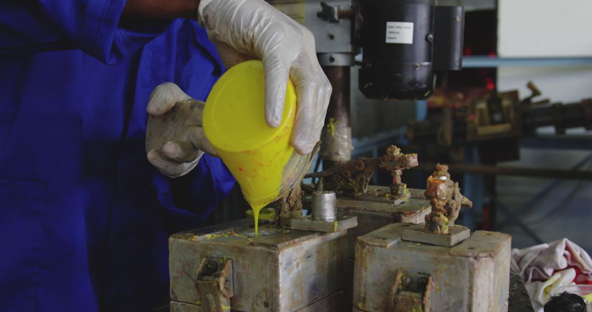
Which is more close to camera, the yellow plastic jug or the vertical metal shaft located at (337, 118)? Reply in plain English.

Between the yellow plastic jug and the vertical metal shaft located at (337, 118), the one that comes first in depth is the yellow plastic jug.

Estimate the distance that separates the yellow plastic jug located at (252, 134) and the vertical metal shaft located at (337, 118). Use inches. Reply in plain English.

The actual distance between the yellow plastic jug located at (252, 134) and the vertical metal shaft located at (337, 118) is close to 16.7 in.

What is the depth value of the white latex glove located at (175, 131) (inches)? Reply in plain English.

From where the picture was taken, the white latex glove located at (175, 131) is about 42.0 in away.

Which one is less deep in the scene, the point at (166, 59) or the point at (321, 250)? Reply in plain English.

From the camera's viewpoint, the closer of the point at (166, 59) and the point at (321, 250) is the point at (321, 250).

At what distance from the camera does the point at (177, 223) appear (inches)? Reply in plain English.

Seen from the camera, the point at (177, 223) lies at a depth of 45.3 in.

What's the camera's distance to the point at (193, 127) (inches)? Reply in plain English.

In camera coordinates, the point at (193, 127) has a depth of 41.3 in.

